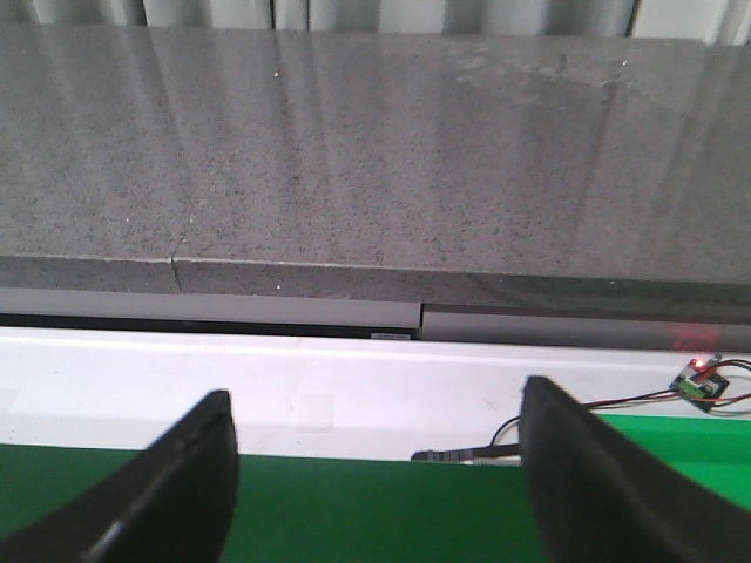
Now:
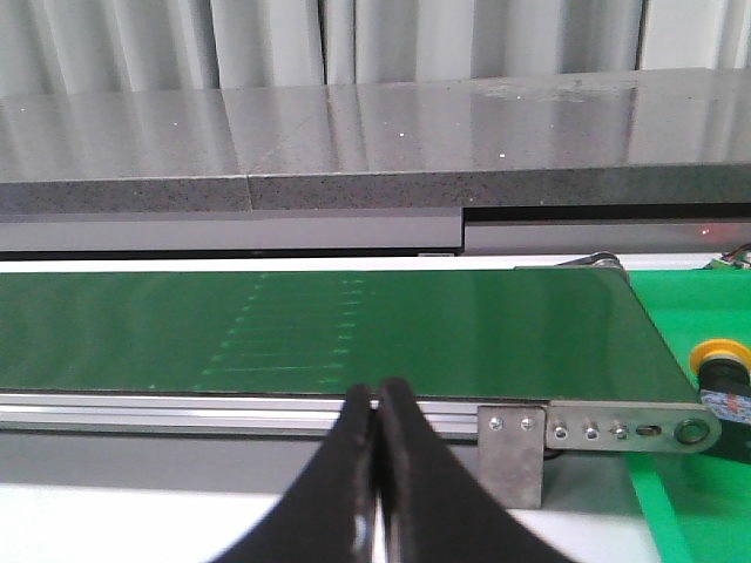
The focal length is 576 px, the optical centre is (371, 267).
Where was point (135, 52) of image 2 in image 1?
out of view
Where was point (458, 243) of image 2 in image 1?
[415, 325]
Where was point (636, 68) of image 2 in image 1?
[628, 32]
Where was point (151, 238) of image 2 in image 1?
[64, 306]
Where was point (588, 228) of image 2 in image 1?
[557, 321]
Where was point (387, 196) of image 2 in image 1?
[338, 288]
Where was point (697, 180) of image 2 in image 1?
[682, 294]
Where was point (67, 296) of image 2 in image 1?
out of view
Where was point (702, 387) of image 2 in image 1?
out of view
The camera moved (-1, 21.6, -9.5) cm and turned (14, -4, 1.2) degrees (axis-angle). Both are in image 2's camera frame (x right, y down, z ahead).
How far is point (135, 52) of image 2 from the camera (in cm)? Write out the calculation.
Match in image 1: out of view, so can't triangulate
Depth ~ 119.0 cm
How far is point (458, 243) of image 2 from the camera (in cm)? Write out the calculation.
Match in image 1: (415, 325)
Lens distortion: small
Without the rotation = (415, 325) rotated by (-14, 4, -1.2) degrees = (462, 474)
Parallax in y = 474 - 243 = 231 px
Pixels from centre = 474 - 267 = 207 px
Depth = (focal length * move down - pixels from centre * move ahead) / parallax = (576 * 21.6 - 207 * (-9.5)) / 231 = (12441.6 - (-1966.5)) / 231 = 14408.1 / 231 = 62.4 cm
